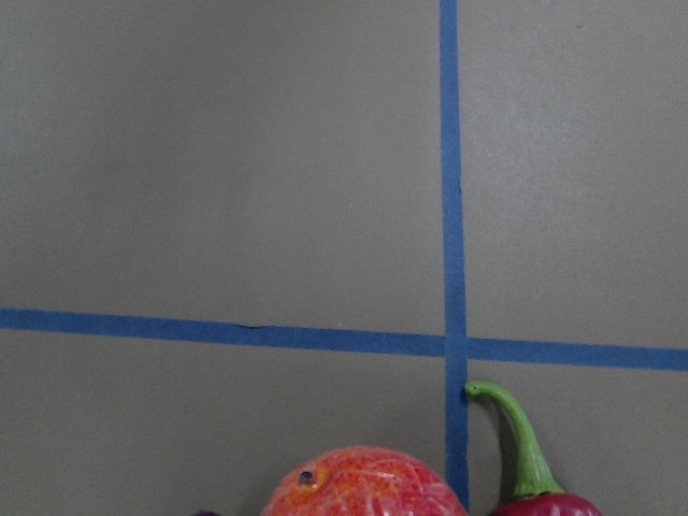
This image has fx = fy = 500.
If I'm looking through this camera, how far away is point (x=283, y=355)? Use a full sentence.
Point (x=283, y=355) is at a depth of 22.7 cm.
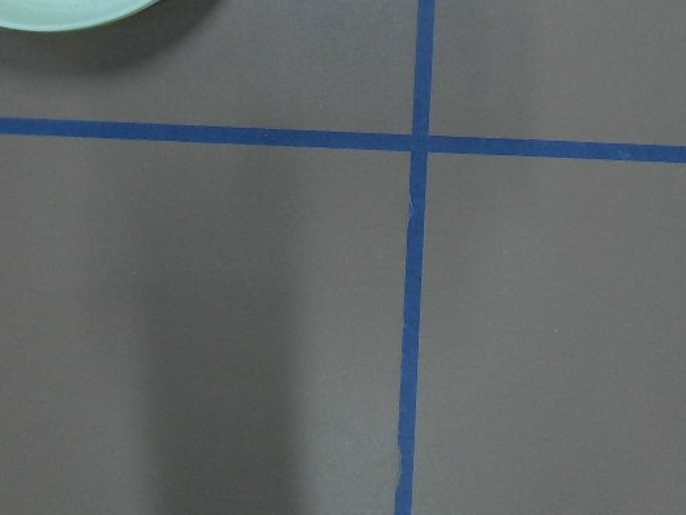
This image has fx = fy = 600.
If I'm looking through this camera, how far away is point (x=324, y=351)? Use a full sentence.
Point (x=324, y=351) is at a depth of 36.9 cm.
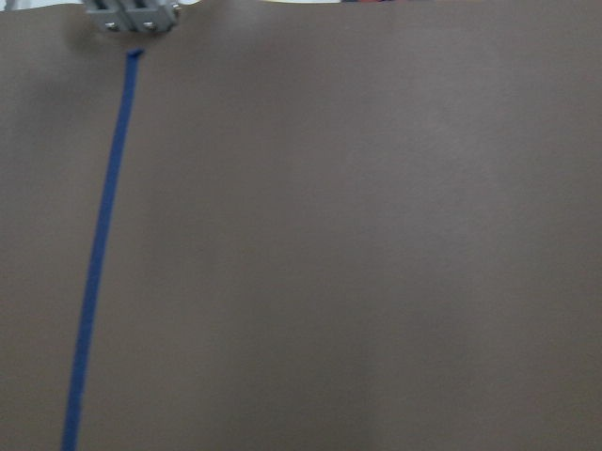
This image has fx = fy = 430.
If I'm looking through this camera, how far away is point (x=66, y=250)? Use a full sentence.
Point (x=66, y=250) is at a depth of 30.8 cm.
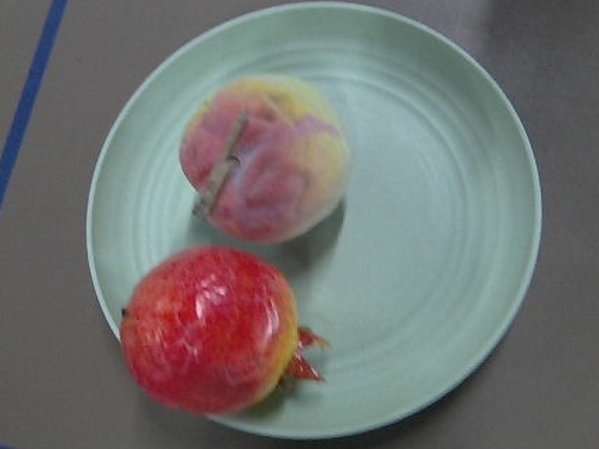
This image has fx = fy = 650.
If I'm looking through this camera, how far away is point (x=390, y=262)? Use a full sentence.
Point (x=390, y=262) is at a depth of 34.3 cm.
